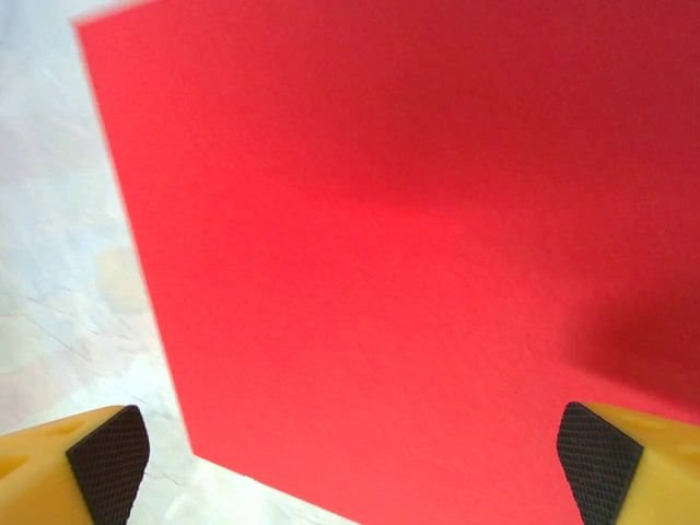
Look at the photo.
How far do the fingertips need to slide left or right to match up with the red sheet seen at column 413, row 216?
Right: 0.016m.
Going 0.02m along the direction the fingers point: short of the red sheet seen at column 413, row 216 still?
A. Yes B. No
A
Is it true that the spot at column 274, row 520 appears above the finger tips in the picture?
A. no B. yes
A
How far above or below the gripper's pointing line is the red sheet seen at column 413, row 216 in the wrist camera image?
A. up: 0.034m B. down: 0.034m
A
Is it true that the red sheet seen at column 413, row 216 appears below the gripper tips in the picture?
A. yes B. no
B
